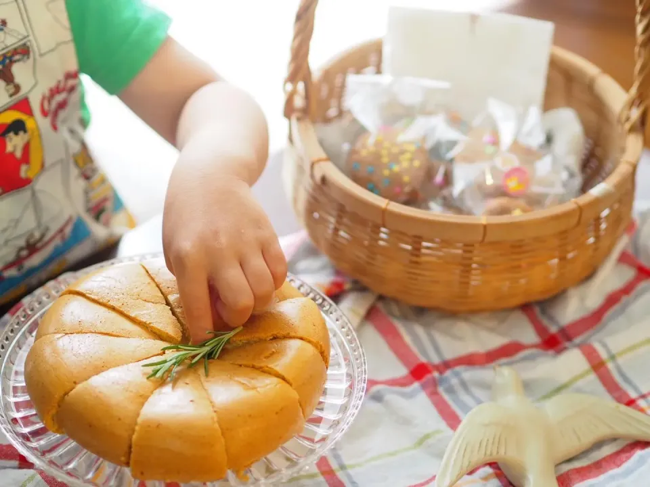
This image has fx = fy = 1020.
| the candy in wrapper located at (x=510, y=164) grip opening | 78 millimetres |
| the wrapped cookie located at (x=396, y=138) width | 60 millimetres |
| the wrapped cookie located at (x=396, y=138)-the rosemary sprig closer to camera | the rosemary sprig |
